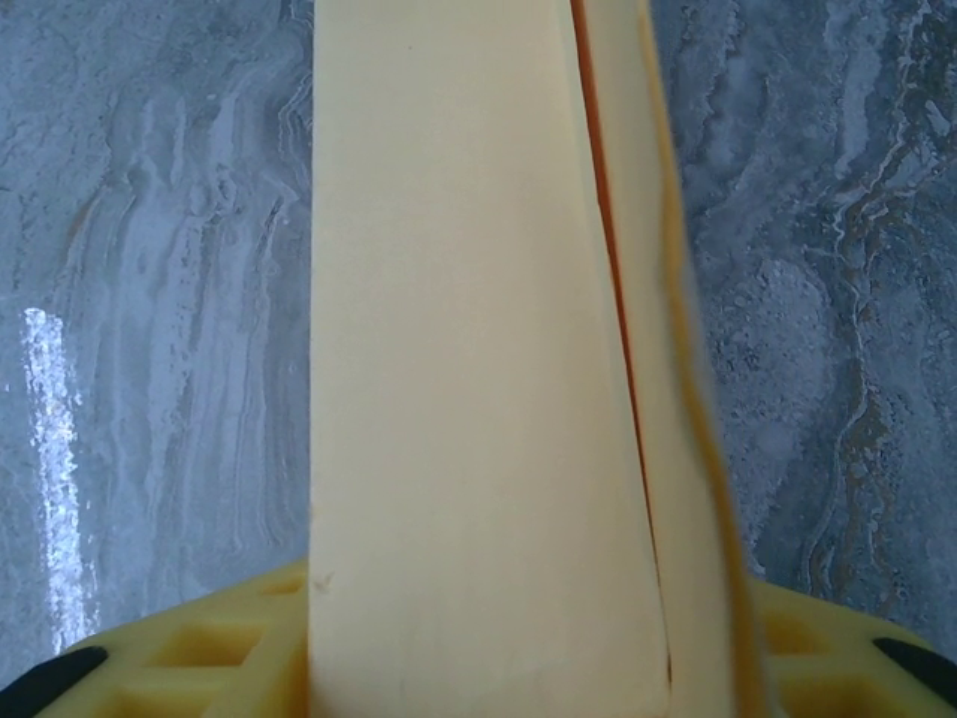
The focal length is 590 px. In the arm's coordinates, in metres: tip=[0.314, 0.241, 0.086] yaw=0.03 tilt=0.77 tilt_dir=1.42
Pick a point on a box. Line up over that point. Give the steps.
Box: at (479, 376)
Where the gripper would land: (487, 580)
Error right in the image: about -0.005 m
Error up in the image: about 0.025 m
Image right, in the arm's axes = (cos(yaw), sin(yaw)) = (cos(0.03), sin(0.03)) = (1.000, 0.030)
Image up, in the arm's axes = (-sin(yaw), cos(yaw)) = (-0.030, 1.000)
Move = error right * image right + error up * image up = -0.005 * (1.000, 0.030) + 0.025 * (-0.030, 1.000) = (-0.006, 0.025) m
Target = tip + move = (0.314, 0.241) + (-0.006, 0.025) = (0.308, 0.266) m
Distance to move = sqrt((-0.006)^2 + 0.025^2) = 0.026 m
Already lined up (within 0.02 m)? 0.026 >= 0.02, so no
